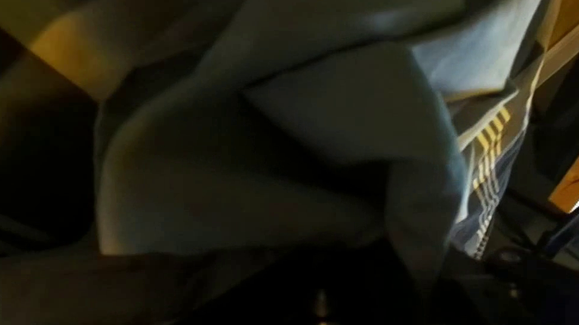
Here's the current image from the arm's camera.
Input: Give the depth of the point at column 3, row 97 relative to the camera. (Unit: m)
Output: 0.152 m
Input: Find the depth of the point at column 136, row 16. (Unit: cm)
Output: 16.0 cm
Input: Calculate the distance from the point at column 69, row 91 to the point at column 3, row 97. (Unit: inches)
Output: 0.8 in
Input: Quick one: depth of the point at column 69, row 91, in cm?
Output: 16.4 cm
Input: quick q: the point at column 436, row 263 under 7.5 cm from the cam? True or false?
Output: false
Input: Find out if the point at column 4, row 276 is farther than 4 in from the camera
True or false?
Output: true
